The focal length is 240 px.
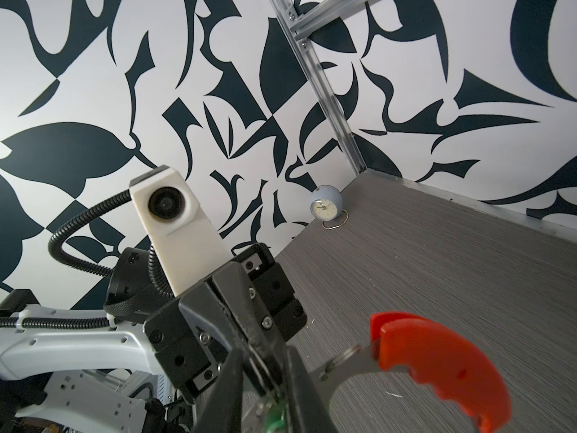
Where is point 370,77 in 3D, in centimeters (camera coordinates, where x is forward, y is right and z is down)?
(54.4, 17.2, -27.9)

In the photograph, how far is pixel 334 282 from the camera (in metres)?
0.563

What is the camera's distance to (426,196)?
23.07 inches

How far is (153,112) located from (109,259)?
371 mm

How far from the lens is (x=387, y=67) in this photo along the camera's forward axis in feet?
1.619

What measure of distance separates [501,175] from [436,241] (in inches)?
5.74

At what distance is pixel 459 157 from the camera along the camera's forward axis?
50.4cm

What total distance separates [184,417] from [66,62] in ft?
2.440

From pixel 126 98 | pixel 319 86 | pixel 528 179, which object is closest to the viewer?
pixel 528 179

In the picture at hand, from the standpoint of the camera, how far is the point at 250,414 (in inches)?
4.62

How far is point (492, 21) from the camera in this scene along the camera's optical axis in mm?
331

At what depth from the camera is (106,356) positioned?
253 mm

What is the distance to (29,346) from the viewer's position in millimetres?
240

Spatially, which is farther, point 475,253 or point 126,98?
point 126,98

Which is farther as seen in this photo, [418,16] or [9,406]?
[418,16]

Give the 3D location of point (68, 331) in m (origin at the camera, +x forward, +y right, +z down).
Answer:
(0.260, -0.261, 0.127)

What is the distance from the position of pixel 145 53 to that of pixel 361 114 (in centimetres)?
52.3
